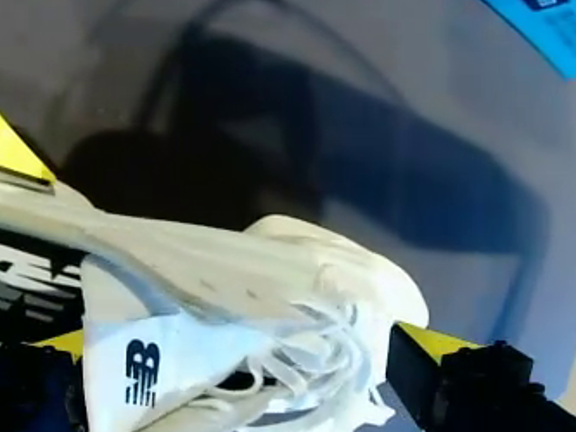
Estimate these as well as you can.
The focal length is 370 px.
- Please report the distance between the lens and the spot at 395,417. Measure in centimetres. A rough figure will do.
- 29 cm
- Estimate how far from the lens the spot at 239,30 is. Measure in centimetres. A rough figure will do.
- 19 cm
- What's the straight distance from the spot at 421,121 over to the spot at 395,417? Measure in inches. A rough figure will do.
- 10 in
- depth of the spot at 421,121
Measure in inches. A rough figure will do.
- 11 in
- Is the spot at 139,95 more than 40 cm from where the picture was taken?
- no
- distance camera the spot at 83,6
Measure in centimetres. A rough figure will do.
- 15 cm
